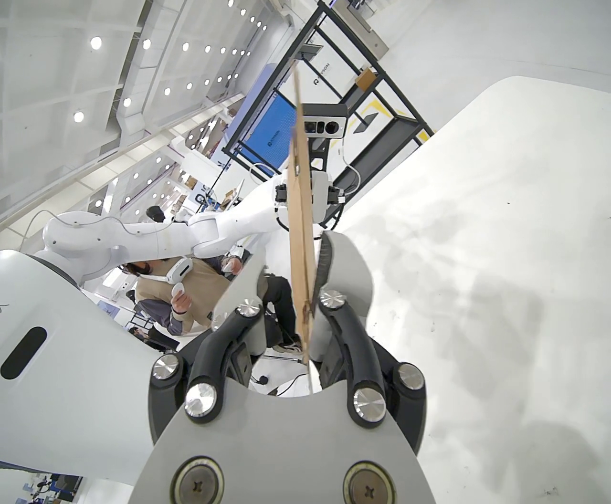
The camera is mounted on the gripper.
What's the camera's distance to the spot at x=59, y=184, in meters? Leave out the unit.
3.74
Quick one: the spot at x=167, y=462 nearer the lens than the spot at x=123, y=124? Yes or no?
yes
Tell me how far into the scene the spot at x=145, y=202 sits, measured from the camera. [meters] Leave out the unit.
5.10
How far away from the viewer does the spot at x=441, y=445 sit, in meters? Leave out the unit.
0.22
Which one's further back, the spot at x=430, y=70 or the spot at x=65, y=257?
spot at x=430, y=70
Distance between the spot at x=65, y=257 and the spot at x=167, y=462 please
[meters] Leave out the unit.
0.53
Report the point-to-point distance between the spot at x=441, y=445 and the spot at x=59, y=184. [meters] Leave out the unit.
5.48
